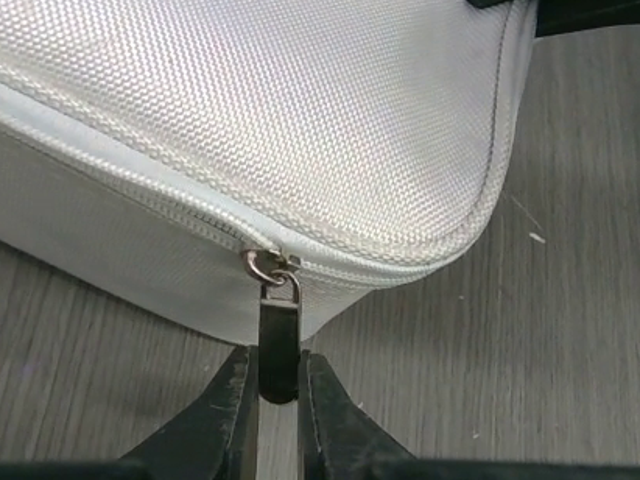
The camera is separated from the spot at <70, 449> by 0.18m.
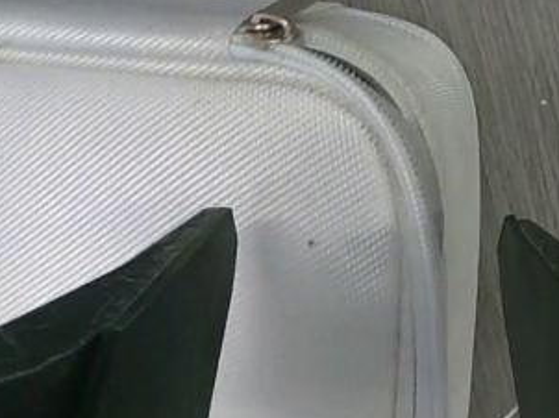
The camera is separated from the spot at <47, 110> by 0.19m.
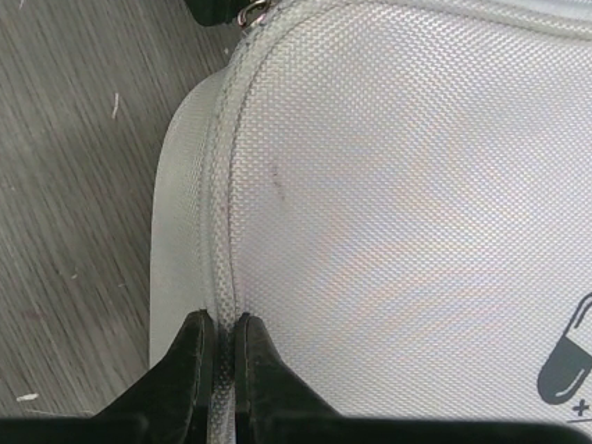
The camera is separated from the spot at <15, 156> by 0.20m.
